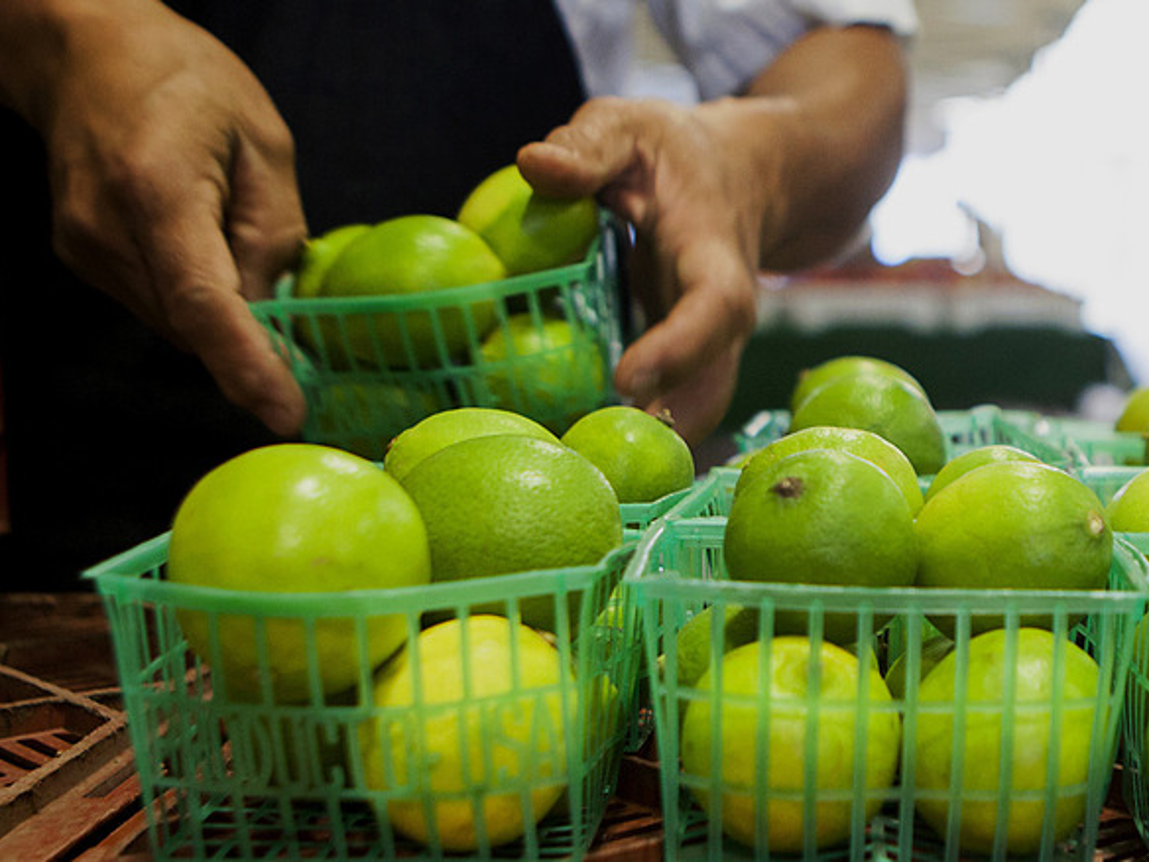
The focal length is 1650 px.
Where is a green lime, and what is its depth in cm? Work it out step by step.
Location: (514, 512)
Edge pixels: (404, 487), (620, 530)
Apparent size = √((620 - 404)² + (530 - 487)²) = 220 px
True size ≈ 5.0 cm
Depth = focal length · true size / apparent size = 1650 · 5.0 / 220 = 37.5 cm
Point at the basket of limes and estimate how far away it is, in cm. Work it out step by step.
Location: (382, 654)
Edge pixels: (122, 685), (634, 622)
Apparent size = √((634 - 122)² + (685 - 622)²) = 516 px
True size ≈ 10.6 cm
Depth = focal length · true size / apparent size = 1650 · 10.6 / 516 = 33.9 cm
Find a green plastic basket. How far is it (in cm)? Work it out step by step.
Location: (455, 355)
Edge pixels: (294, 374), (620, 327)
Apparent size = √((620 - 294)² + (374 - 327)²) = 329 px
True size ≈ 11.4 cm
Depth = focal length · true size / apparent size = 1650 · 11.4 / 329 = 57.2 cm
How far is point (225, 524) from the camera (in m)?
0.337
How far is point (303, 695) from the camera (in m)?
0.337
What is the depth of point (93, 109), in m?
0.619
